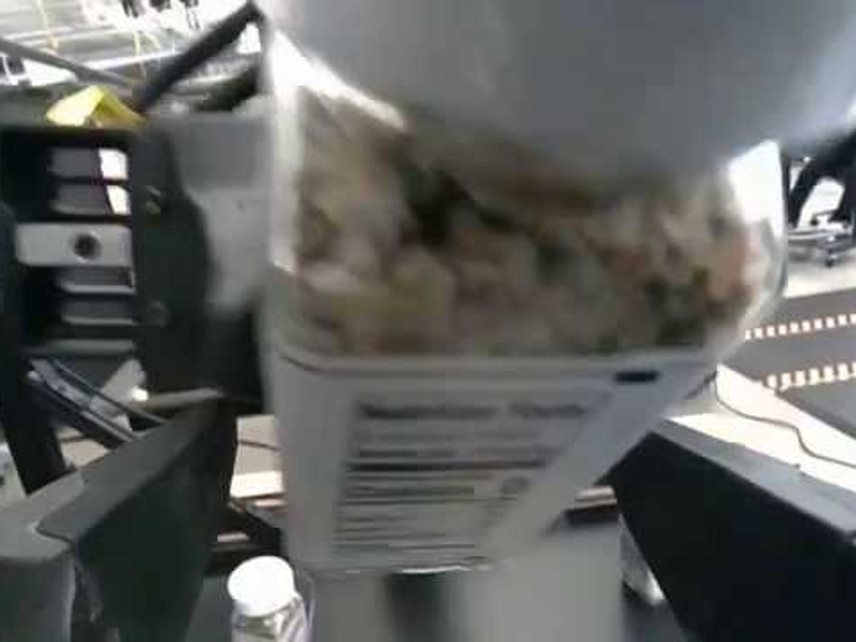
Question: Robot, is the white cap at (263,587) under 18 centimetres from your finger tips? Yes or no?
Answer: No.

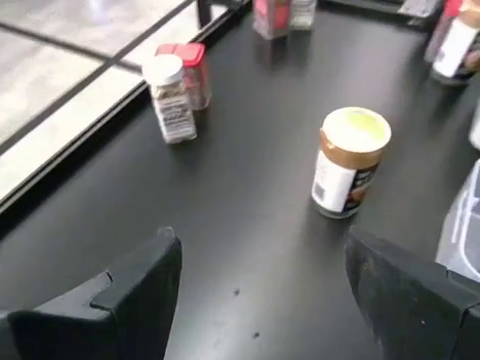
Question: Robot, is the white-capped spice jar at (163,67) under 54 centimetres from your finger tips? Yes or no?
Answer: Yes.

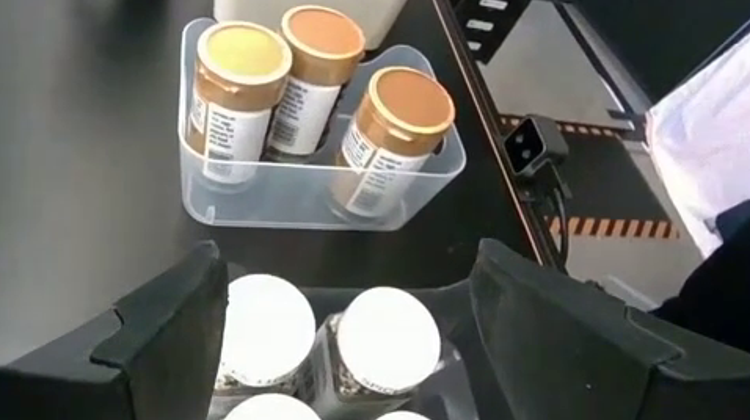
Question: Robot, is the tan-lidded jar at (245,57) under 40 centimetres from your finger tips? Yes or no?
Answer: Yes.

